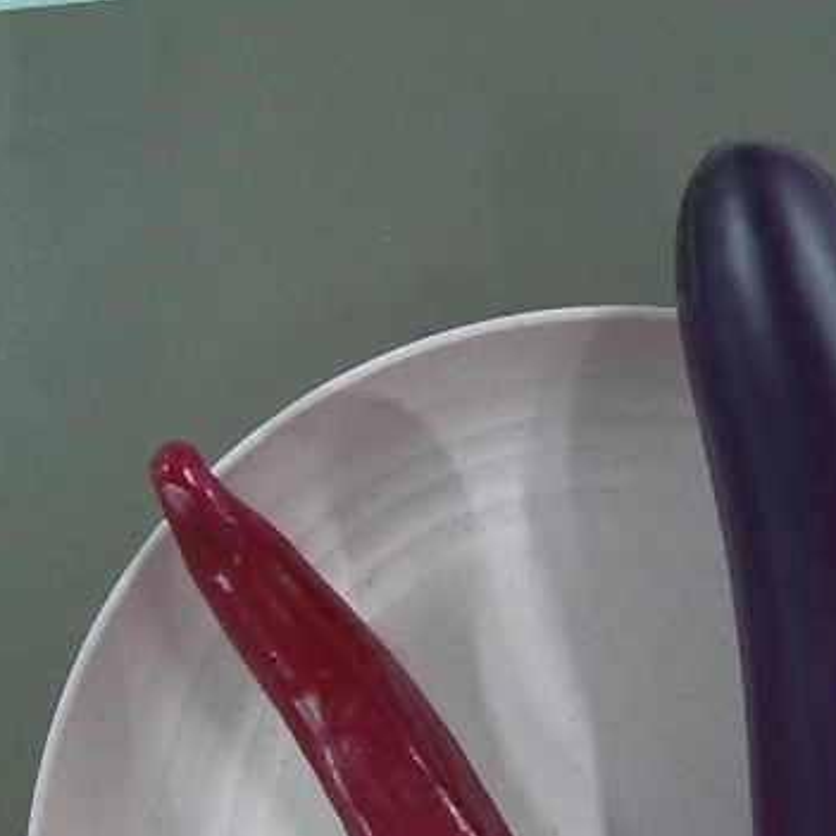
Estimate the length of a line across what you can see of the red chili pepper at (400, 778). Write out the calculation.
True span ~ 2.7 cm
Endpoints: (338, 812), (457, 747)
Apparent span = sqrt((457 - 338)**2 + (812 - 747)**2) = 136 px
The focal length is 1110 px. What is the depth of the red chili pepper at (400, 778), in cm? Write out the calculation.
Depth = focal length * true span / apparent span = 1110 * 2.7 / 136 = 22.0 cm
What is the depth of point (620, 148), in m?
0.253
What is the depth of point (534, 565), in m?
0.235
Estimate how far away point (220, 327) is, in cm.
25.9
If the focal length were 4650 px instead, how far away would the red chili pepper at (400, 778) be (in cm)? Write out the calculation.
Depth = focal length * true span / apparent span = 4650 * 2.7 / 136 = 92.3 cm
